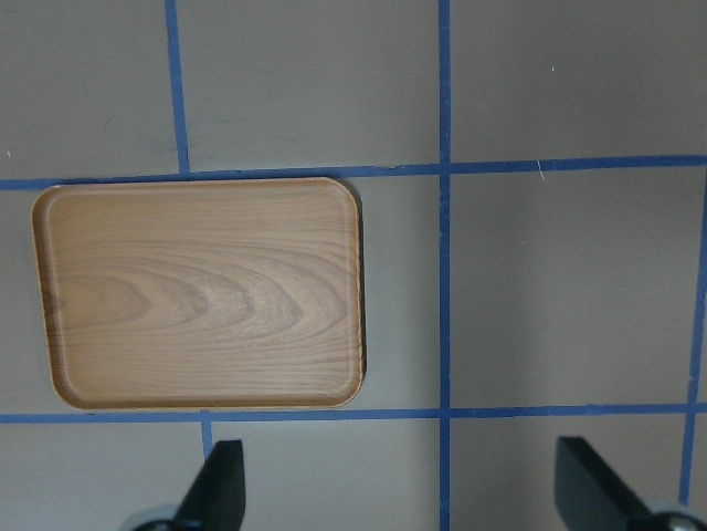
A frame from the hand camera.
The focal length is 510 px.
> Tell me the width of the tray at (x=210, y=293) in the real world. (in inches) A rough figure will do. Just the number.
12
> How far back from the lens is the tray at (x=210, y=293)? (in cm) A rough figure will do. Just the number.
50
